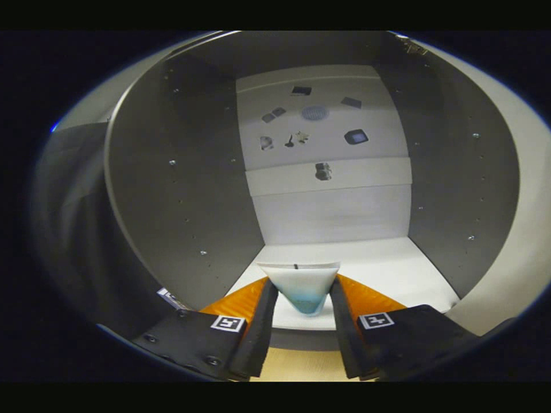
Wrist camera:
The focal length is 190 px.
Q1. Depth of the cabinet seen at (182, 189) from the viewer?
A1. 24.3 centimeters.

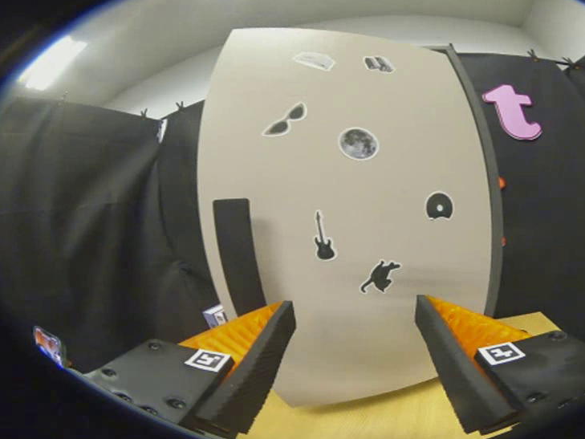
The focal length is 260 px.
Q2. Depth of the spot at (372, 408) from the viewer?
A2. 38.1 centimeters.

